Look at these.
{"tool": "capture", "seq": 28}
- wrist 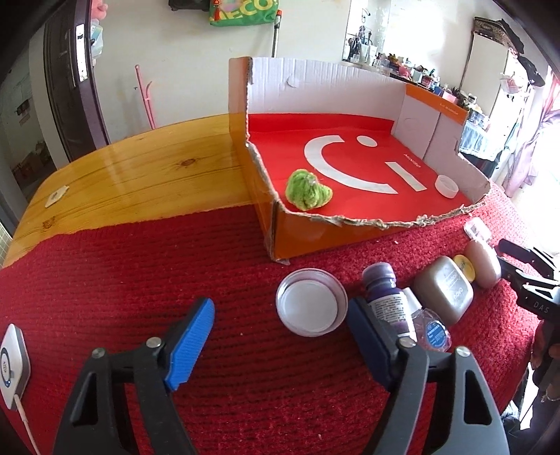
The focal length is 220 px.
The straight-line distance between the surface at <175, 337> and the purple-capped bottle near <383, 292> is 0.116 metres.
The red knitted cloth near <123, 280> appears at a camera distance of 0.134 metres.
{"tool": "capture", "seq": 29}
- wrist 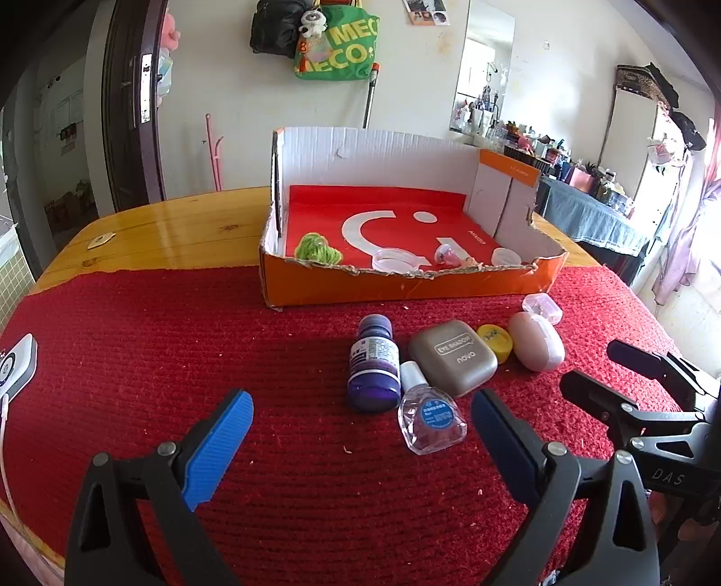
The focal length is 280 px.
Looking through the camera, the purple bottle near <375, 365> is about 0.148 metres away.
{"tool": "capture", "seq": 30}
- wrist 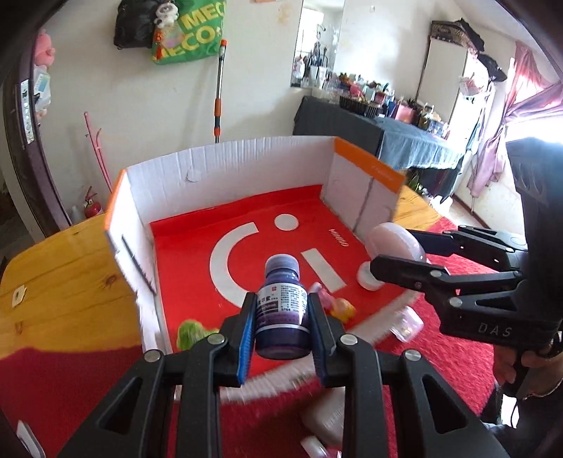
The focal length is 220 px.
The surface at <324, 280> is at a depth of 0.246 metres.
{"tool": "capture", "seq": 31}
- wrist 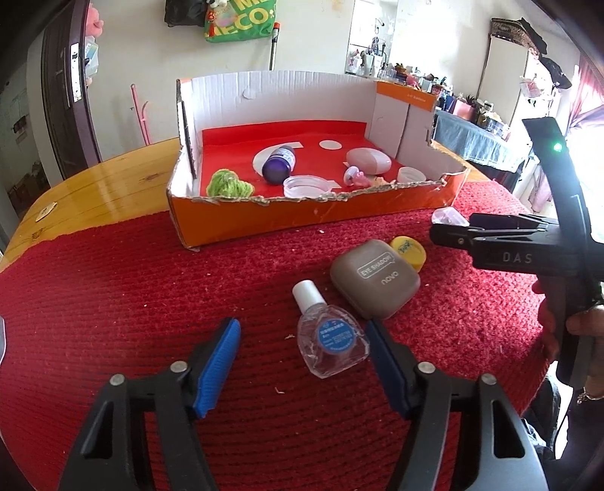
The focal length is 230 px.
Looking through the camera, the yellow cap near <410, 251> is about 0.163 metres away.
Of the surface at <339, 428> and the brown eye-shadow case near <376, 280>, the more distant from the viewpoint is the brown eye-shadow case near <376, 280>.
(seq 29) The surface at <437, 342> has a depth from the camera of 0.172 metres.
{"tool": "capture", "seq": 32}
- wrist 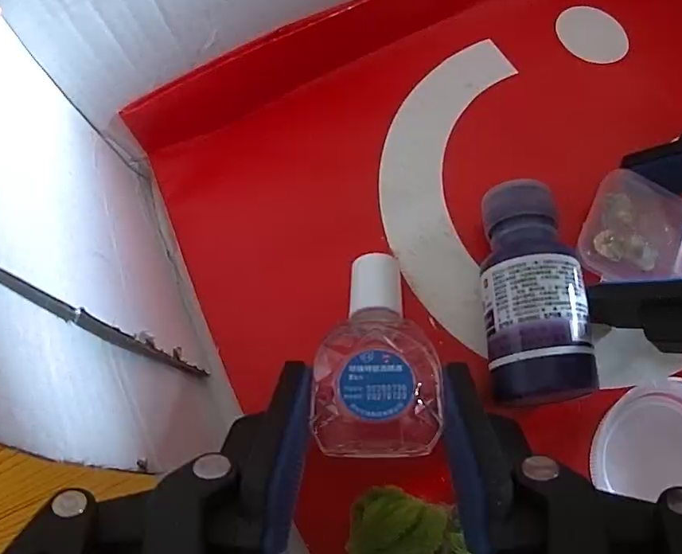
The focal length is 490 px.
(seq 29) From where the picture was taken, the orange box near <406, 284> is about 0.208 metres away.
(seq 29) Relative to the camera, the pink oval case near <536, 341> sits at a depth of 0.176 metres.
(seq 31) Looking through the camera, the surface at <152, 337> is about 0.116 metres away.
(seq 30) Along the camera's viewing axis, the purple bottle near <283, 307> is 0.103 metres out.
